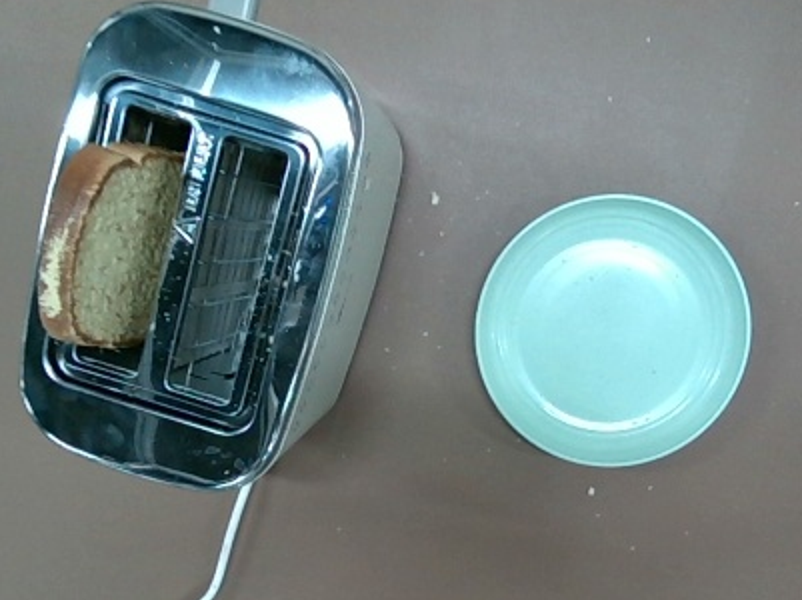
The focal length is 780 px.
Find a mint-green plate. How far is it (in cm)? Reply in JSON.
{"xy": [617, 329], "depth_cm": 57.8}
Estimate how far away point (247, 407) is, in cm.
42.0
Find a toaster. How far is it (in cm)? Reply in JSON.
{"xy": [205, 239], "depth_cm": 41.0}
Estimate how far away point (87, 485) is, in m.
0.624
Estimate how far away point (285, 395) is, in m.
0.419
